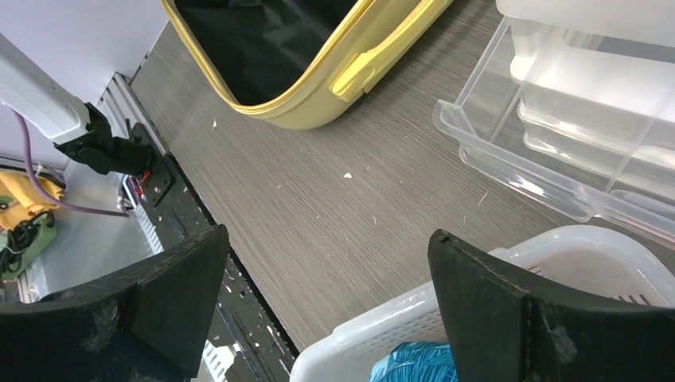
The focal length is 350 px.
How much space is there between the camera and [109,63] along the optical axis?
0.78 meters

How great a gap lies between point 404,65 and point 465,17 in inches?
3.11

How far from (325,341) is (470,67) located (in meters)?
0.30

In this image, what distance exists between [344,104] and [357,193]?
0.334ft

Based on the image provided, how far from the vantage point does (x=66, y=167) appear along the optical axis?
86.2 cm

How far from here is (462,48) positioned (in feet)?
1.20

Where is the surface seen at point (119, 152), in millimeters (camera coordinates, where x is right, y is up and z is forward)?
(-364, 73, 579)

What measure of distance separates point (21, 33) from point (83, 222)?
38.8 cm

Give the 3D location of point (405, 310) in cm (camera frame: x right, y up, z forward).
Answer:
(5.1, -8.1, 24.2)

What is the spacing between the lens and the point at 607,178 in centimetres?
28.0

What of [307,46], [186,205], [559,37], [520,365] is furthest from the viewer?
[186,205]

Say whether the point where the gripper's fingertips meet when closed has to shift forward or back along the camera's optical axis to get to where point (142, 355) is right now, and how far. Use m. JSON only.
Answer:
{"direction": "back", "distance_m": 0.065}

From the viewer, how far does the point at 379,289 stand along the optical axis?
0.37 m

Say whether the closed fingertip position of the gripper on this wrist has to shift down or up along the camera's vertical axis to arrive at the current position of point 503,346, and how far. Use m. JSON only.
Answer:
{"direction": "down", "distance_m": 0.020}

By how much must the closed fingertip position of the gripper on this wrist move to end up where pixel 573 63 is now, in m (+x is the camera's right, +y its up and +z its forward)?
(0.131, 0.089, 0.033)

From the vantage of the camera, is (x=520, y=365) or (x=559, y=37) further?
(x=559, y=37)

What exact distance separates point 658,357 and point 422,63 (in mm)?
384

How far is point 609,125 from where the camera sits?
7.80 inches

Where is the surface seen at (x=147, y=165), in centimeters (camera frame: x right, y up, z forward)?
(-34.0, 5.4, 62.6)

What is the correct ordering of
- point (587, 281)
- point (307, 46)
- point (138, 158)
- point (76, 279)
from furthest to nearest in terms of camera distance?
1. point (76, 279)
2. point (138, 158)
3. point (307, 46)
4. point (587, 281)

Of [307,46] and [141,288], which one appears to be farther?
[307,46]

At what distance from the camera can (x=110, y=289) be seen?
0.260ft

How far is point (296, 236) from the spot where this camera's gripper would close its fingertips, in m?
0.29

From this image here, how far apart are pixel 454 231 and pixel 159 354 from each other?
29.5 cm

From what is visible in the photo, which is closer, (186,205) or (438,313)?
(438,313)

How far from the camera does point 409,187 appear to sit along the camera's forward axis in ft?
1.21

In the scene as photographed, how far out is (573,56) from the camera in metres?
0.18
